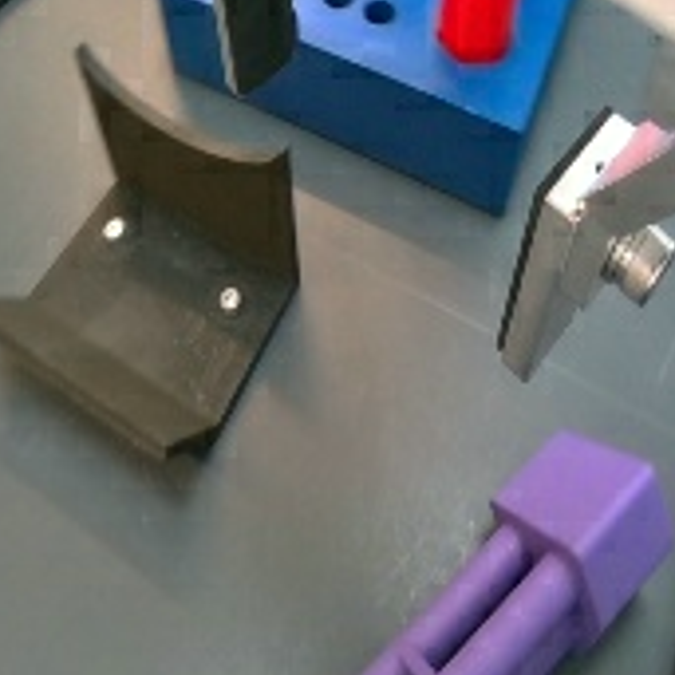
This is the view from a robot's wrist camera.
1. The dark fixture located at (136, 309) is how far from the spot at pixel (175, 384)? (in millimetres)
41 millimetres
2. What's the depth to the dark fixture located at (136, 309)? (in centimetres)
31.5 centimetres
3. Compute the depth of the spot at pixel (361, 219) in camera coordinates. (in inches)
13.7 inches
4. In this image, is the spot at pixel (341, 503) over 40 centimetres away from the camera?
no
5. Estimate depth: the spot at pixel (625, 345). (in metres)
0.309 metres
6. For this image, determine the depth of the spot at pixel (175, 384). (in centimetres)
29.7 centimetres
